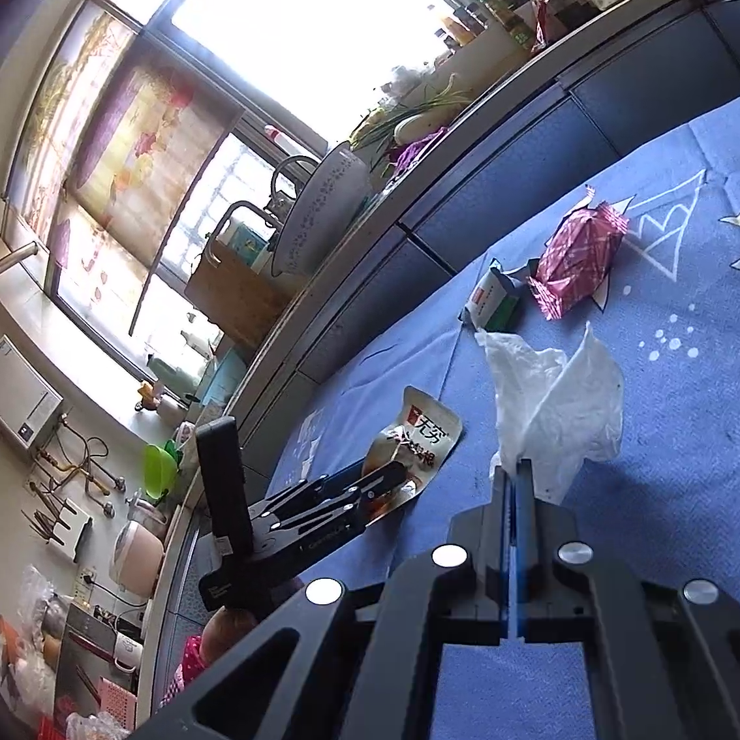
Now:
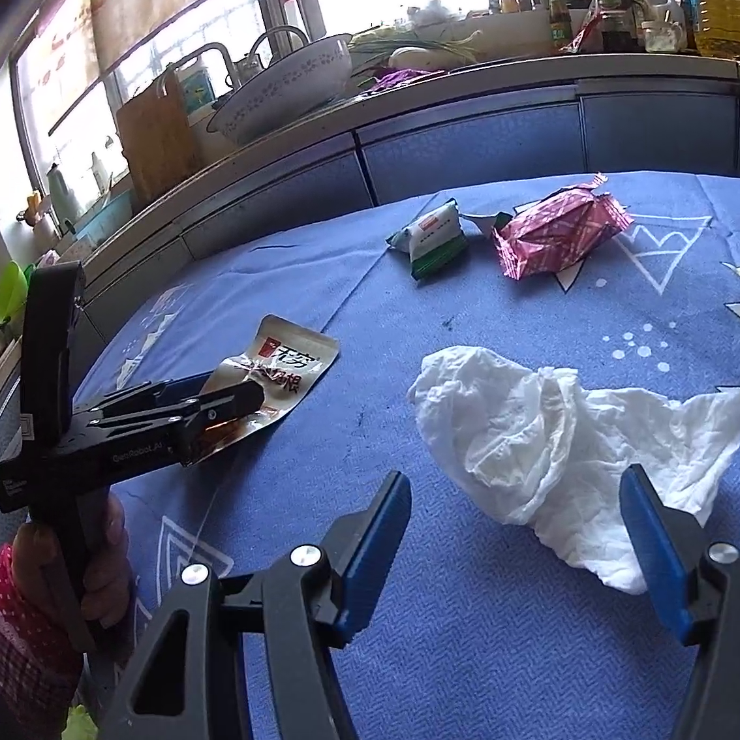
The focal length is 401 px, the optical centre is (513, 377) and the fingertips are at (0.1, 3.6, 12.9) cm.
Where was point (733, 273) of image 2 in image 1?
[732, 226]
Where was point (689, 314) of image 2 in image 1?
[703, 290]
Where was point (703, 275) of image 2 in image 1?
[705, 243]
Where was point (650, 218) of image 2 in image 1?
[653, 200]
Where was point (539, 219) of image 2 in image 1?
[556, 256]
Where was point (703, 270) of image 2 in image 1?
[703, 238]
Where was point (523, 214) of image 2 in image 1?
[546, 254]
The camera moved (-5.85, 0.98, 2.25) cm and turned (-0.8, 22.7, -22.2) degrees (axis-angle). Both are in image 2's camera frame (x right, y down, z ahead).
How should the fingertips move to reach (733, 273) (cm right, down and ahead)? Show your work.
Match in image 1: (732, 226)
Lens distortion: significant, but it mostly cancels in the depth
Corrected for the turn = (732, 226) rotated by (0.8, -22.7, 22.2) degrees = (593, 294)
Disparity in x = 593 - 733 = -140 px
Pixels from centre = 593 - 513 = 80 px
Depth = (focal length * move right - pixels from centre * move ahead) / disparity = (401 * (-5.85) - 80 * 2.25) / (-140) = (-2345.85 - 180) / (-140) = -2525.85 / (-140) = 18.0 cm
Right of the camera: about 11.4 cm
Down from the camera: about -5.4 cm
From the fingertips = (right, down, depth) - fingertips = (11.4, -5.4, 18.0) - (0.1, 3.6, 12.9) = (11.3, -9.0, 5.1) cm
If I closed now, would that point be between the fingertips? no
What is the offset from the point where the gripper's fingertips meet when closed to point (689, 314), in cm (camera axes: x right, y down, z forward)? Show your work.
Match in image 1: (703, 290)
Lens distortion: significant, but it mostly cancels in the depth
Corrected for the turn = (703, 290) rotated by (0.8, -22.7, 22.2) degrees = (552, 335)
Disparity in x = 552 - 689 = -137 px
Pixels from centre = 552 - 513 = 39 px
Depth = (focal length * move right - pixels from centre * move ahead) / disparity = (401 * (-5.85) - 39 * 2.25) / (-137) = (-2345.85 - 87.75) / (-137) = -2433.6 / (-137) = 17.8 cm
Right of the camera: about 8.4 cm
Down from the camera: about -3.0 cm
From the fingertips = (right, down, depth) - fingertips = (8.4, -3.0, 17.8) - (0.1, 3.6, 12.9) = (8.3, -6.6, 4.9) cm
If I closed now, would that point be between the fingertips? no
